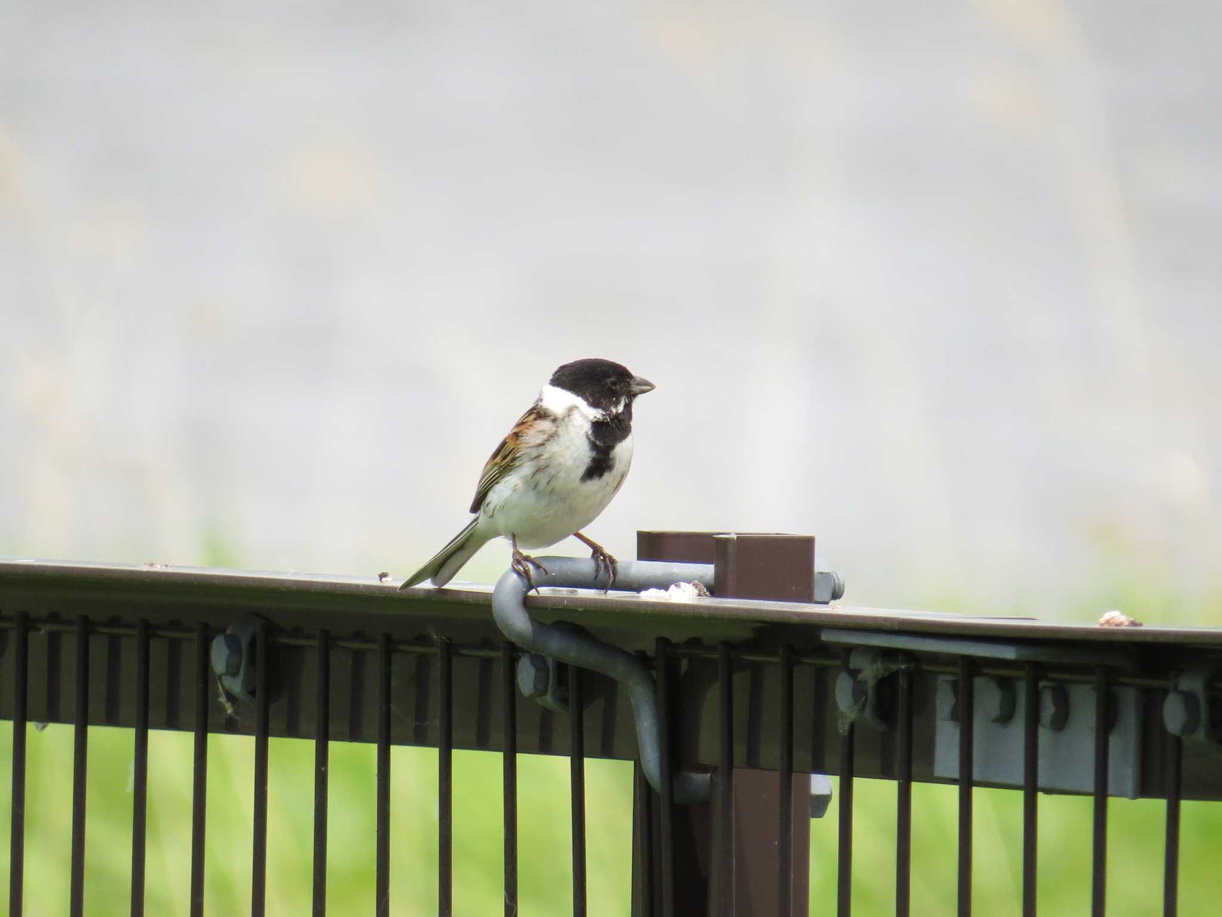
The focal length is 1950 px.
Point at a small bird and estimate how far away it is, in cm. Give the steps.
Position in the image: (552, 470)
Edges: (443, 584), (630, 374)
Span in the image = sqrt((630 - 443)^2 + (584 - 374)^2) = 281 px
Actual span ≈ 13.9 cm
Depth = focal length * actual span / span in the image = 1950 * 13.9 / 281 = 96.5 cm
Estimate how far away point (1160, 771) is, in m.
0.619
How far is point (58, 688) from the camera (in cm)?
80.1
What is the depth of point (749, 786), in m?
0.725
